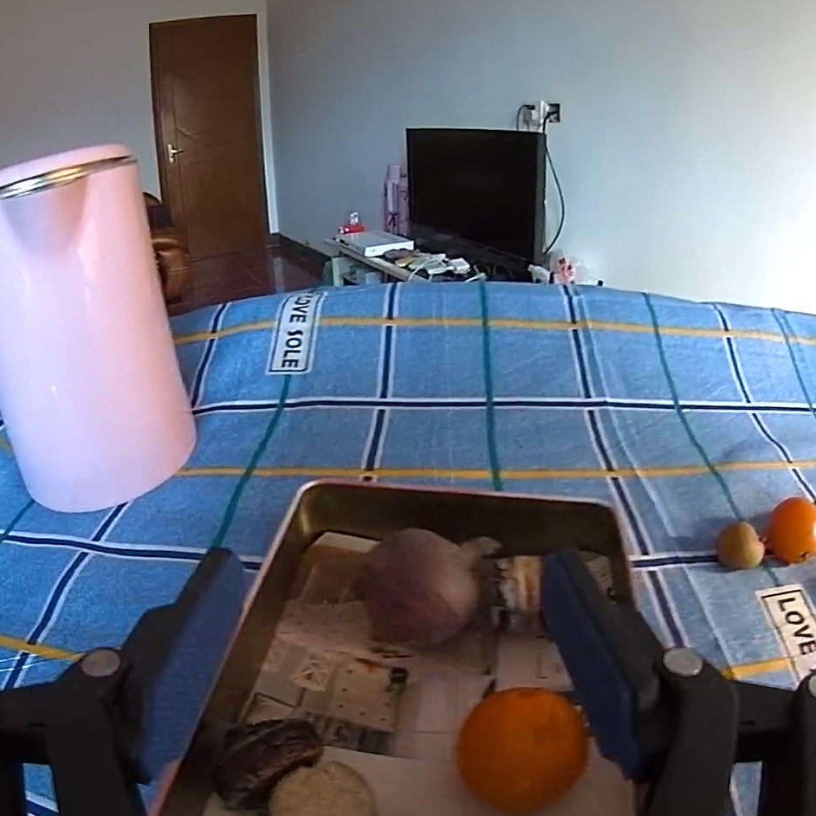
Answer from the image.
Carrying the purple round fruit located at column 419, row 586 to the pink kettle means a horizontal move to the left in the frame.
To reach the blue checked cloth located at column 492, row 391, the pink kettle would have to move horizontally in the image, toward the right.
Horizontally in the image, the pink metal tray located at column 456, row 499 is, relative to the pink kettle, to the right.
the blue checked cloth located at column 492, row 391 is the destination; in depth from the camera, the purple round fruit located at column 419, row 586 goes farther
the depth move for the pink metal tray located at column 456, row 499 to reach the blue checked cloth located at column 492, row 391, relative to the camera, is farther
